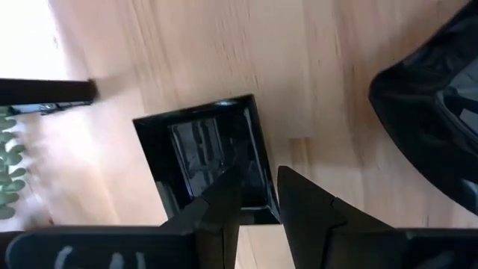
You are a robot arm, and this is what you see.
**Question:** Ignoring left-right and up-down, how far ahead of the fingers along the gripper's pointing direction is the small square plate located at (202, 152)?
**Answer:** 21 millimeters.

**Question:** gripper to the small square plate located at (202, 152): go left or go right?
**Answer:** Left.

